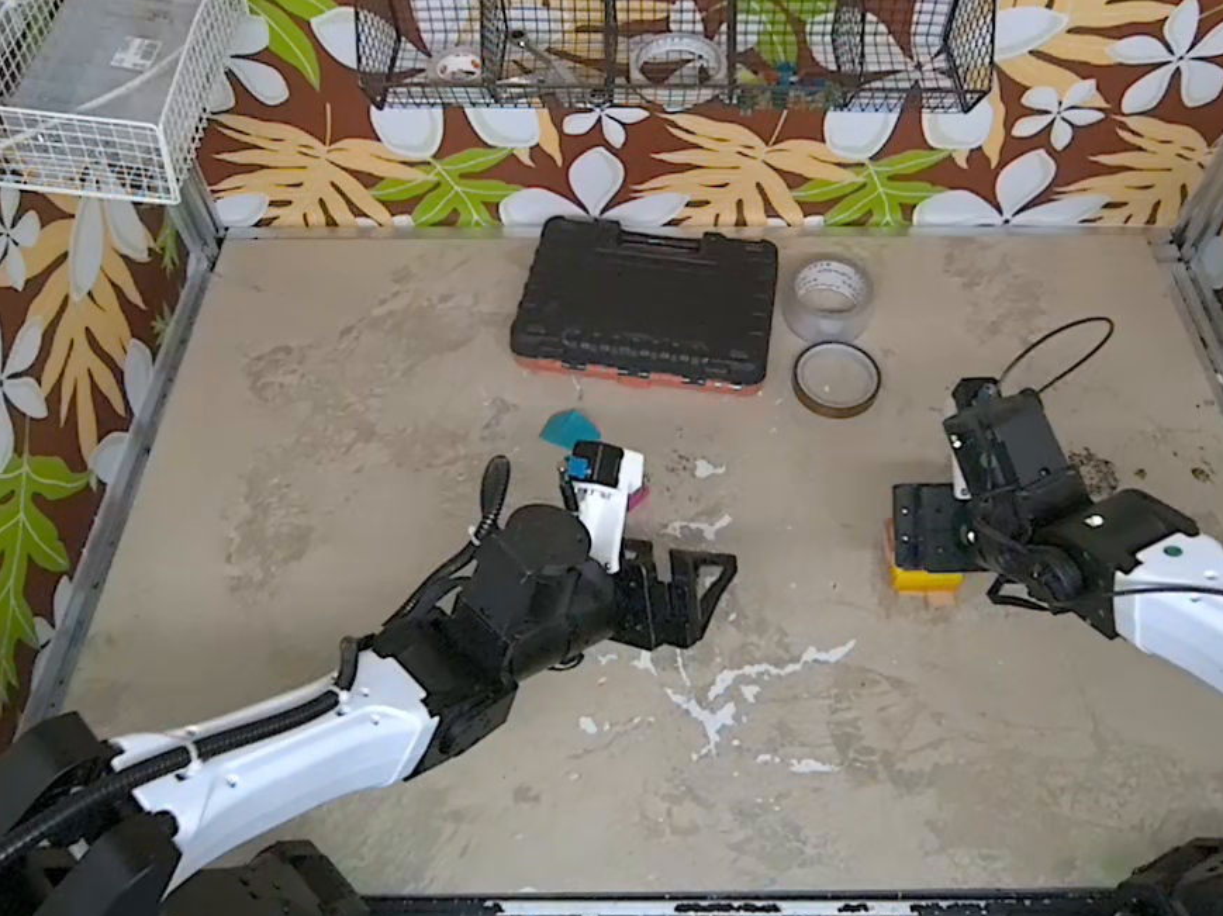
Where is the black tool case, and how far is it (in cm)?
(686, 313), 108.7 cm
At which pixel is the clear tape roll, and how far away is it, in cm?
(829, 297), 116.4 cm
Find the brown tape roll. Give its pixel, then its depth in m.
(833, 379), 1.093 m
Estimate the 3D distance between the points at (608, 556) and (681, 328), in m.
0.376
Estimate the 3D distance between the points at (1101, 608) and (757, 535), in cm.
41.9
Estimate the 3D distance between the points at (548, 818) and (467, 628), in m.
0.266
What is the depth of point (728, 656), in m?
0.907
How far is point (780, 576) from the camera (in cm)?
95.3
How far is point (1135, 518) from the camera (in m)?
0.617
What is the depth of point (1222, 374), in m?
1.136
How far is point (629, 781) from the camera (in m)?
0.845
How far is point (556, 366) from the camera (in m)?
1.071
